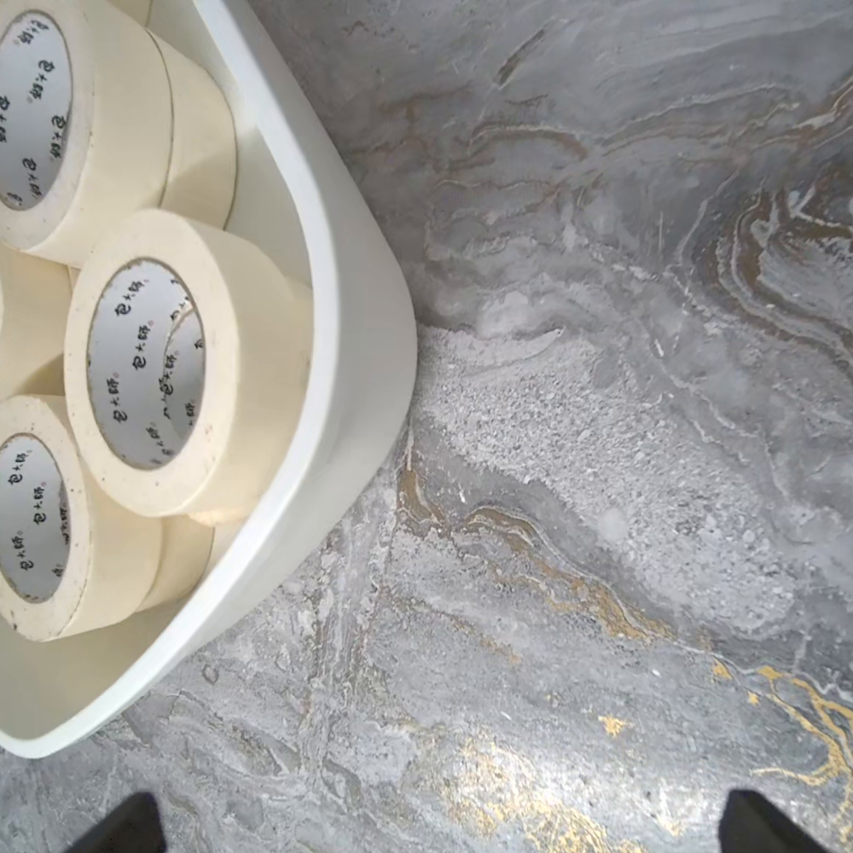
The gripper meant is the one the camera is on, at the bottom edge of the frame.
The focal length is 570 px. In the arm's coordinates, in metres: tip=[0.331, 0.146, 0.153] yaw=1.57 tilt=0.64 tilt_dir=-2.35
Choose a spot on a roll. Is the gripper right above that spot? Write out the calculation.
Roll: at (205, 322)
Where the gripper would land: (624, 633)
Offset right in the image ≈ -0.134 m
Offset up in the image ≈ 0.107 m
Image right, in the arm's axes = (cos(yaw), sin(yaw)) = (cos(1.57), sin(1.57)) = (0.001, 1.000)
Image up, in the arm's axes = (-sin(yaw), cos(yaw)) = (-1.000, 0.001)
Move = offset right × image right + offset up × image up = -0.134 × (0.001, 1.000) + 0.107 × (-1.000, 0.001) = (-0.107, -0.134) m
New position = tip + move = (0.331, 0.146) + (-0.107, -0.134) = (0.224, 0.012) m
Length of the move = √((-0.107)² + (-0.134)²) = 0.171 m
Lined up (within 0.02 m)? 0.171 ≥ 0.02, so no
